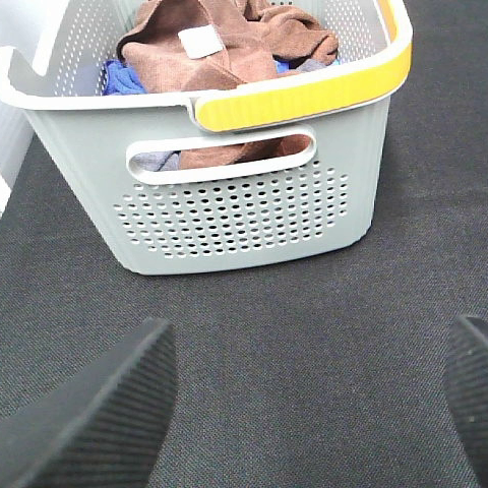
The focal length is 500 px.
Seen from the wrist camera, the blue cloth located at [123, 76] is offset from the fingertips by 17.4 centimeters to the left.
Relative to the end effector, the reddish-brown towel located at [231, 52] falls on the left.
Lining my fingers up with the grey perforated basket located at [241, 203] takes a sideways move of 4.6 centimeters to the left.
